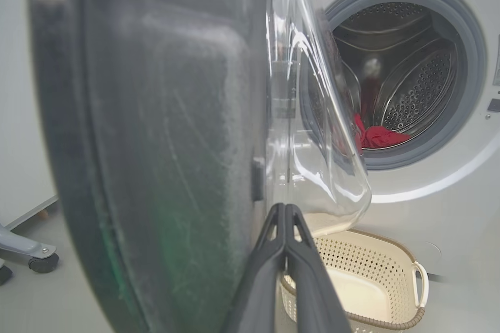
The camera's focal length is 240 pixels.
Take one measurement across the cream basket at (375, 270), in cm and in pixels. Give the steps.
Physical size ≈ 21.4 cm
Endpoints: (358, 231), (402, 331)
Apparent size = √((402 − 358)² + (331 − 231)²) = 109 px
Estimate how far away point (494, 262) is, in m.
0.744
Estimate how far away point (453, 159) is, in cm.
42.7
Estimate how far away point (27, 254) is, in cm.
47.0
